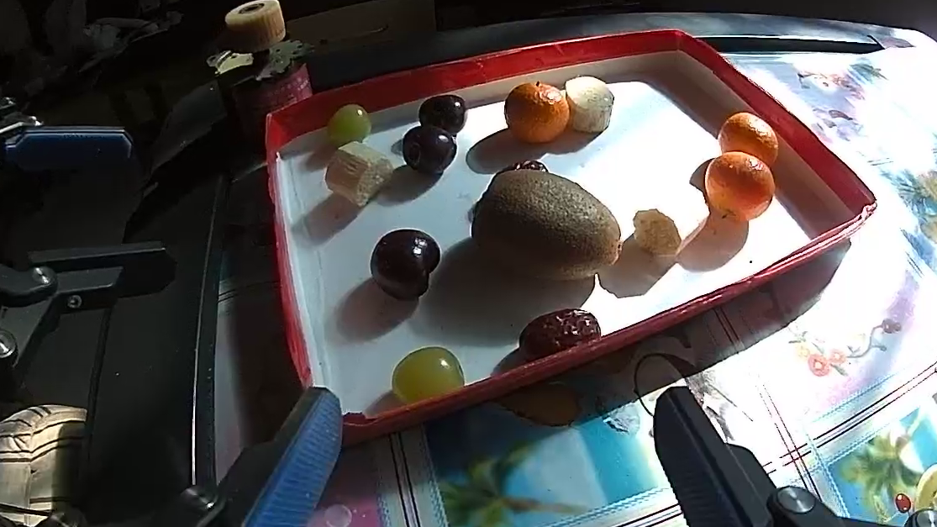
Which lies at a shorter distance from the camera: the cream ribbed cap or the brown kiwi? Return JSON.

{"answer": "brown kiwi"}

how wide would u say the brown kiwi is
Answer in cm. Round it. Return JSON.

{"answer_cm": 6}

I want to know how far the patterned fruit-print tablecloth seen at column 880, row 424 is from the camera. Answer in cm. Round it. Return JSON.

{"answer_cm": 17}

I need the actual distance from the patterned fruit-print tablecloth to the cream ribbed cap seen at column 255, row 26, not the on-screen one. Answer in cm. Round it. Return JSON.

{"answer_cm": 36}

